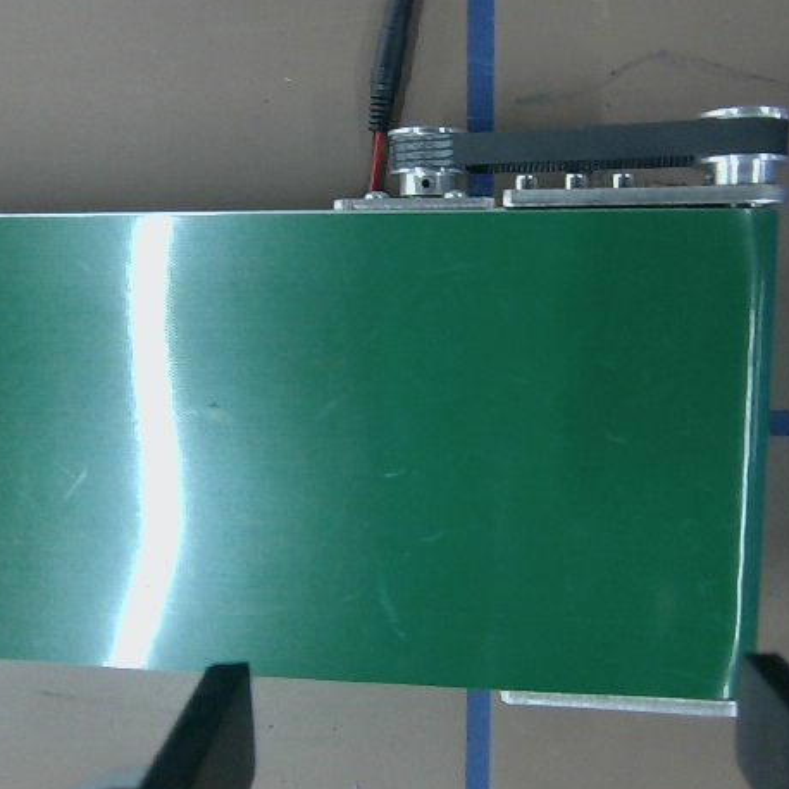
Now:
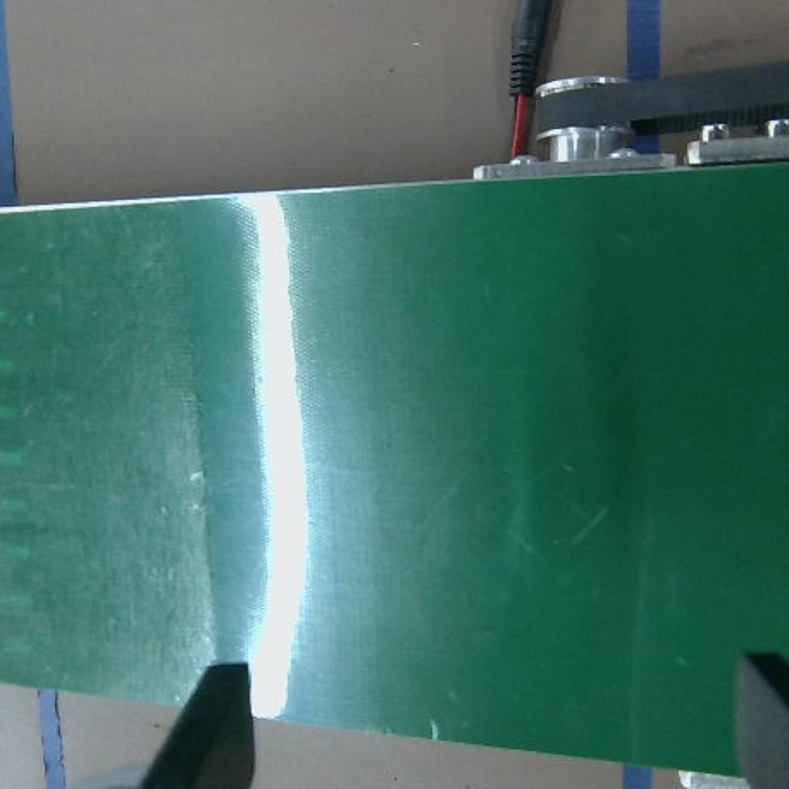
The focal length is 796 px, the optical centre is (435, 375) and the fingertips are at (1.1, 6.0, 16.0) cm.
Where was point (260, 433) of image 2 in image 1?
[135, 424]
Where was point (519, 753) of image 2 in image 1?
[383, 691]
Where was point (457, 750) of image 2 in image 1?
[327, 693]
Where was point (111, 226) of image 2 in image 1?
[0, 237]
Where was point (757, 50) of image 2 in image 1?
[570, 104]
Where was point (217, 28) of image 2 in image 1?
[107, 52]
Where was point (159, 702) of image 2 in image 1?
[47, 664]
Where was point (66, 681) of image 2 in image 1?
out of view
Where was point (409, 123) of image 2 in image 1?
[281, 149]
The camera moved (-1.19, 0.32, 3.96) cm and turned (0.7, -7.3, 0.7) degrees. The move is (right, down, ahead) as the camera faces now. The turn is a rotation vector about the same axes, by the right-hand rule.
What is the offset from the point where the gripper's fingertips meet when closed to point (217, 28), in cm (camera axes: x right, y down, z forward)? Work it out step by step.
In image 1: (107, 52)
Lens distortion: small
Without the rotation = (107, 52) rotated by (-0.7, 7.3, -0.7) degrees = (218, 80)
Disparity in y = 80 - 28 = 52 px
Pixels from centre = 80 - 375 = -295 px
Depth = (focal length * move down - pixels from centre * move ahead) / disparity = (796 * 0.32 - (-295) * 3.96) / 52 = (254.72 - (-1168.2)) / 52 = 1422.92 / 52 = 27.4 cm
Right of the camera = (x - centre x) * depth / focal length = (217 - 435) * 27.4 / 796 = -7.5 cm
Down from the camera = (y - centre y) * depth / focal length = (28 - 375) * 27.4 / 796 = -11.9 cm
From the fingertips = (right, down, depth) - fingertips = (-7.5, -11.9, 27.4) - (1.1, 6.0, 16.0) = (-8.6, -17.9, 11.4) cm
Between the fingers? no
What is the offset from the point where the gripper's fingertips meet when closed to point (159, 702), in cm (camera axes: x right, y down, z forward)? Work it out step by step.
In image 1: (47, 664)
Lens distortion: small
Without the rotation = (47, 664) rotated by (-0.7, 7.3, -0.7) degrees = (168, 664)
Disparity in y = 664 - 702 = -38 px
Pixels from centre = 664 - 375 = 289 px
Depth = (focal length * move down - pixels from centre * move ahead) / disparity = (796 * 0.32 - 289 * 3.96) / (-38) = (254.72 - 1144.44) / (-38) = -889.72 / (-38) = 23.4 cm
Right of the camera = (x - centre x) * depth / focal length = (159 - 435) * 23.4 / 796 = -8.1 cm
Down from the camera = (y - centre y) * depth / focal length = (702 - 375) * 23.4 / 796 = 9.6 cm
From the fingertips = (right, down, depth) - fingertips = (-8.1, 9.6, 23.4) - (1.1, 6.0, 16.0) = (-9.2, 3.6, 7.4) cm
Between the fingers? no
